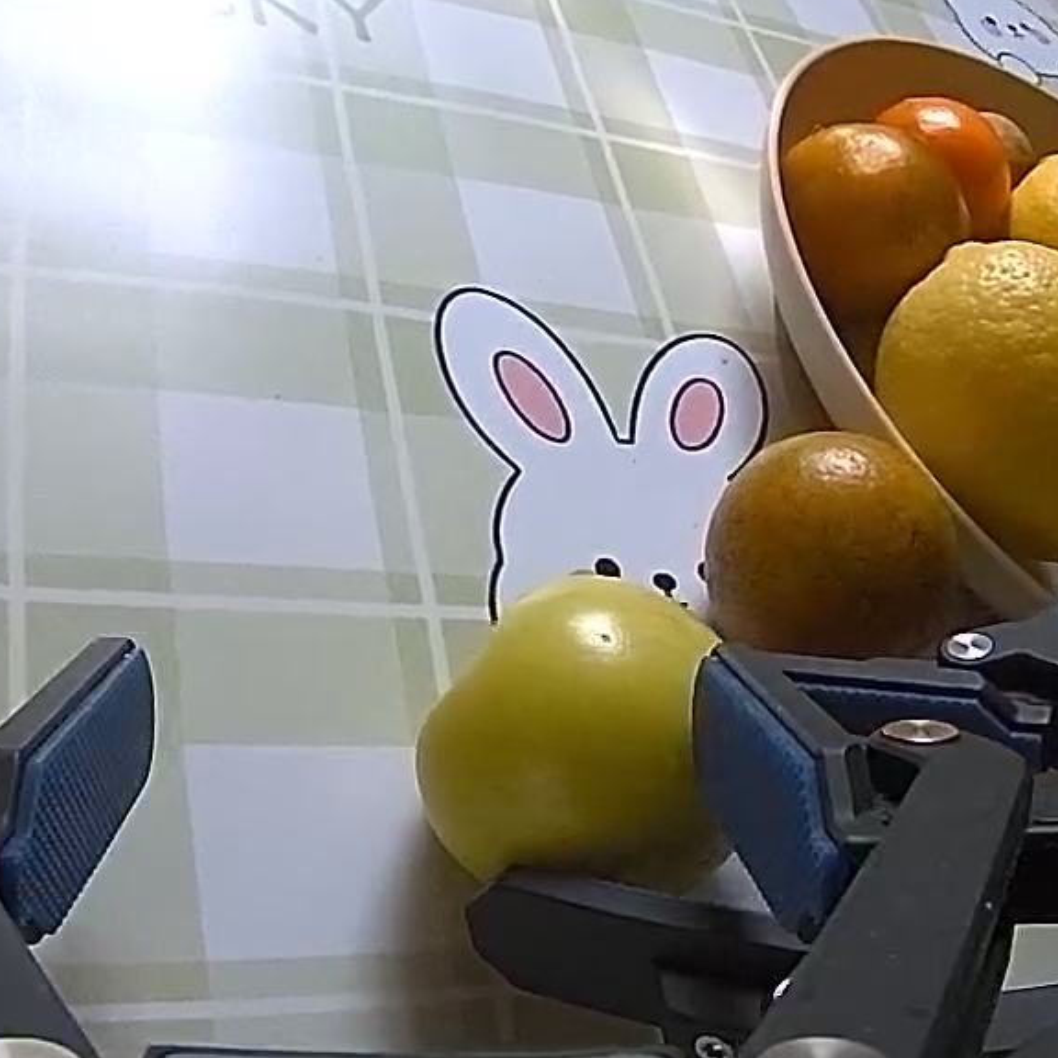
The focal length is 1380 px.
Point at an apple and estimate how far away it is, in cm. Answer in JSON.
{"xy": [551, 757], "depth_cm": 15.1}
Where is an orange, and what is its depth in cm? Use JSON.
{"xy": [878, 210], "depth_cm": 26.6}
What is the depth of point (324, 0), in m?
0.30
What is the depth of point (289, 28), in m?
0.29
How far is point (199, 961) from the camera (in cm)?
16.1
